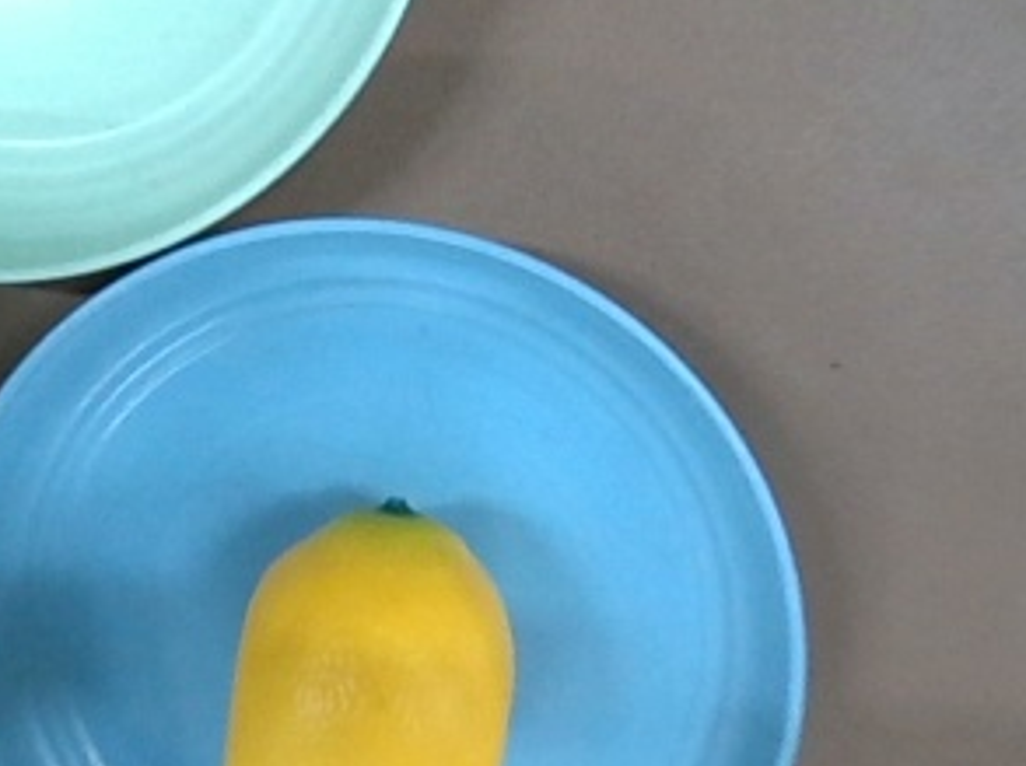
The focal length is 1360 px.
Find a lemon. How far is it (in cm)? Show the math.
Pixel: (376, 641)
Opposite edges: (232, 691), (507, 725)
Apparent span = √((507 - 232)² + (725 - 691)²) = 277 px
True span ≈ 5.6 cm
Distance from the camera = focal length · true span / apparent span = 1360 · 5.6 / 277 = 27.5 cm
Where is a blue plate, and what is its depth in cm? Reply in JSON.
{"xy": [278, 379], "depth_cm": 30.8}
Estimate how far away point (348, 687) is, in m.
0.27
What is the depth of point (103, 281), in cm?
31.6
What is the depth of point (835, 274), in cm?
30.7
